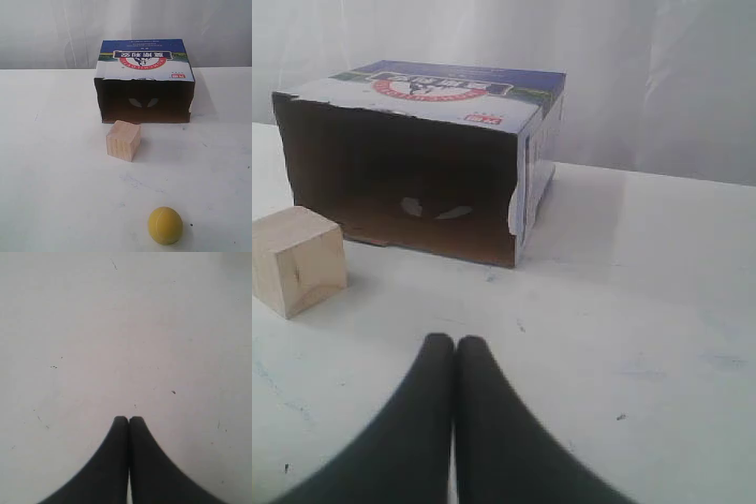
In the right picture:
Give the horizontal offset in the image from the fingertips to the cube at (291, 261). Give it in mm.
123 left
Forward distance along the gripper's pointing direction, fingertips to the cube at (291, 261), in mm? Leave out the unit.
275
